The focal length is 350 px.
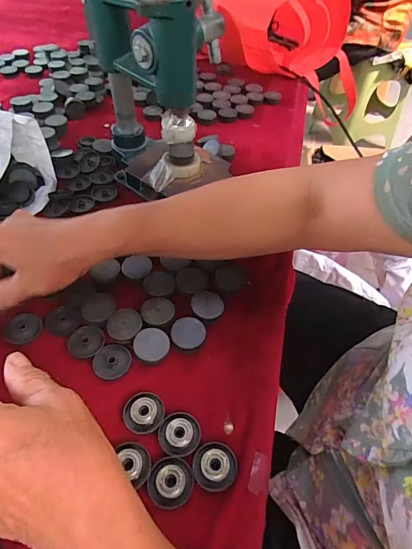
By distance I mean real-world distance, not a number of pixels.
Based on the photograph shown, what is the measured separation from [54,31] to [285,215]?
0.887 meters

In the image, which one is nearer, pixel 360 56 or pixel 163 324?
pixel 163 324

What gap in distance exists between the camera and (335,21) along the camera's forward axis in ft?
2.444

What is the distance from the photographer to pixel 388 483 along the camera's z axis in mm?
263

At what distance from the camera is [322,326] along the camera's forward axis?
0.845 m

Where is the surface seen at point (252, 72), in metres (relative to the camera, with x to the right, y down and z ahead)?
(0.097, -0.417, 0.732)

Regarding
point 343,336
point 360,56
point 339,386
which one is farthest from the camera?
point 360,56

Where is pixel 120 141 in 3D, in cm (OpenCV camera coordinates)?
(-12.2, -18.8, 50.1)

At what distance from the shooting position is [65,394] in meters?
0.219

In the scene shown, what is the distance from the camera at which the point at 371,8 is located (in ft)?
4.245

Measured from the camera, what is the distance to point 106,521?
0.181m

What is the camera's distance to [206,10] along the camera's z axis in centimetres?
39.1

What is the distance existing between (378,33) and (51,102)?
4.355 feet

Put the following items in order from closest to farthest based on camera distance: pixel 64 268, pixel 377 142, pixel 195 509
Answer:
pixel 195 509
pixel 64 268
pixel 377 142

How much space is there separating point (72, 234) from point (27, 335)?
0.377ft

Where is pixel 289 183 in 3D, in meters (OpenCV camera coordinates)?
(0.076, -0.083, 0.324)

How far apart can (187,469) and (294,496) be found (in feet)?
0.578

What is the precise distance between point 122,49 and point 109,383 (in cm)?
37.5

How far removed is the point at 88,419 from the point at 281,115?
59.4cm

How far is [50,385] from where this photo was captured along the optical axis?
0.226 metres

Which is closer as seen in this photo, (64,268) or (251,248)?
(64,268)

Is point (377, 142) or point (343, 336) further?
point (377, 142)

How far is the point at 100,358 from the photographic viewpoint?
326 mm
